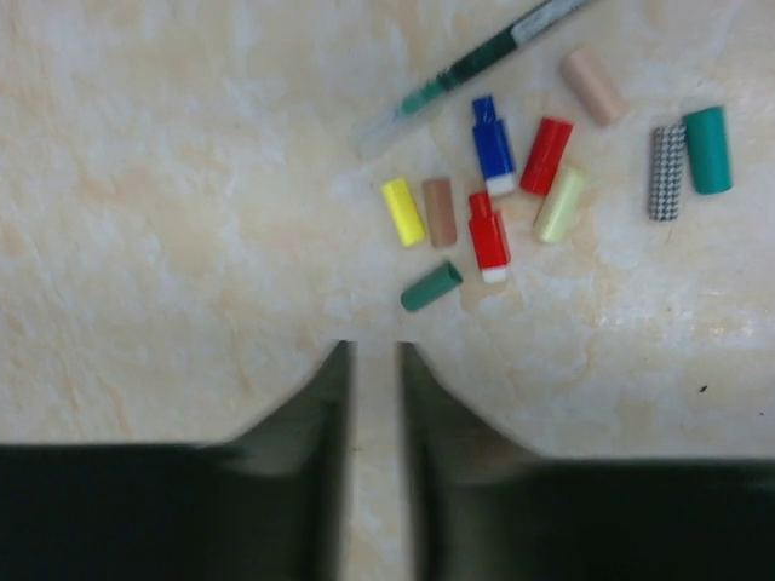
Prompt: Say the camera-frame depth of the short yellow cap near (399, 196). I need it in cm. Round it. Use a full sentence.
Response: The estimated depth of the short yellow cap near (399, 196) from the camera is 24 cm.

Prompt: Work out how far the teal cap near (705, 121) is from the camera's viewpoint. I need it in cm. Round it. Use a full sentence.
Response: The z-distance from the camera to the teal cap near (705, 121) is 19 cm.

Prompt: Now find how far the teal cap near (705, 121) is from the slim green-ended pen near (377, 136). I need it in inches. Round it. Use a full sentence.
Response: The distance separating the slim green-ended pen near (377, 136) and the teal cap near (705, 121) is roughly 5 in.

